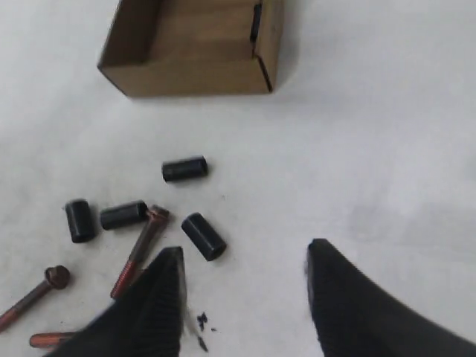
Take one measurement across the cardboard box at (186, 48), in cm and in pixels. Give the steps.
True size ≈ 15.8 cm
Edges: (103, 48), (278, 48)
Apparent size = 278 − 103 = 175 px
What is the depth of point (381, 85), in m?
0.288
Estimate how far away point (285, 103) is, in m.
0.305
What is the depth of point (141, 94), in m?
0.350
